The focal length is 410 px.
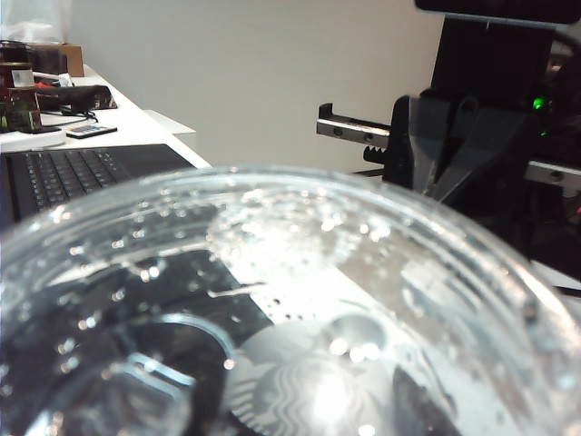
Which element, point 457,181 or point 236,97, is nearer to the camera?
point 457,181

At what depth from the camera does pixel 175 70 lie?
1.54 metres

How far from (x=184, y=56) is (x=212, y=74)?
126 millimetres

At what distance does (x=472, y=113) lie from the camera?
217mm

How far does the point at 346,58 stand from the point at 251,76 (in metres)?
0.47

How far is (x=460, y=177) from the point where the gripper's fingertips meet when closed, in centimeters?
14.4

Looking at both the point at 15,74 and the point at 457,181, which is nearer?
the point at 457,181

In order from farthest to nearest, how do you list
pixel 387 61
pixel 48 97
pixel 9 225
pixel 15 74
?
pixel 387 61
pixel 48 97
pixel 15 74
pixel 9 225

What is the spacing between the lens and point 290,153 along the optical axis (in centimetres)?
198.9

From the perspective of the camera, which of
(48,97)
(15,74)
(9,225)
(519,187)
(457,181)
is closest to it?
(457,181)

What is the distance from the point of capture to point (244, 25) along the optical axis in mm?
1625

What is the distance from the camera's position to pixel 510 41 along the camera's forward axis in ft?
0.66

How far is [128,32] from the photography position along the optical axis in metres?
1.40

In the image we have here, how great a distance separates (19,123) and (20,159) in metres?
0.14

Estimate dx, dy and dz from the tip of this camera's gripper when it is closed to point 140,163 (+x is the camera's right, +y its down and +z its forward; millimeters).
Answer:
(-199, -111, 451)

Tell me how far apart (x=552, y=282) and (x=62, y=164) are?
1.814 ft

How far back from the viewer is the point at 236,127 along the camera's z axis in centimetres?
177.1

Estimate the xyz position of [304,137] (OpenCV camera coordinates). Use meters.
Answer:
(0.031, -0.395, 1.994)

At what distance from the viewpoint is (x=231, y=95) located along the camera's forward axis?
1.70m

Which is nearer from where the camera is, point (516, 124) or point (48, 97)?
point (516, 124)

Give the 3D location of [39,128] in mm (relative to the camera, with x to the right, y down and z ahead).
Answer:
(-404, -142, 647)

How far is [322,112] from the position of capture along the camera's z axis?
10.56 inches

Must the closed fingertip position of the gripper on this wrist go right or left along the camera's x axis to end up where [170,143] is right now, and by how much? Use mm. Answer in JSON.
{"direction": "left", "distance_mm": 196}

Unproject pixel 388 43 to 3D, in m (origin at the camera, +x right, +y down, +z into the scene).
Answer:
(0.418, -0.810, 1.906)

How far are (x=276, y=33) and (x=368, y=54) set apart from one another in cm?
46.4

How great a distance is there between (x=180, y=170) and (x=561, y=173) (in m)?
0.44
